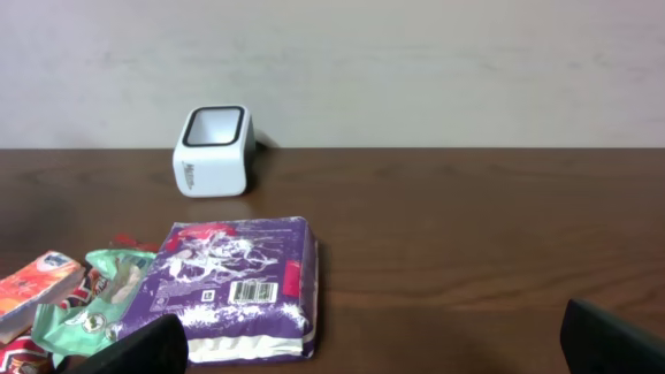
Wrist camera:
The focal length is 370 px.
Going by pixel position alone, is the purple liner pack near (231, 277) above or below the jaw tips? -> above
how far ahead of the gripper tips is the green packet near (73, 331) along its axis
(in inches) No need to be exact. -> 5in
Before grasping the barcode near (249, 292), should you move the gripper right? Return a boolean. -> false
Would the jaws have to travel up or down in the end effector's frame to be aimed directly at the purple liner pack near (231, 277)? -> down
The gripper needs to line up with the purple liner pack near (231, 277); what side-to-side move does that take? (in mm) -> 95mm left
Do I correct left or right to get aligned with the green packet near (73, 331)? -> left
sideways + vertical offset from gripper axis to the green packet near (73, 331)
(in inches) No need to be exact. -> 8in left; 4in down
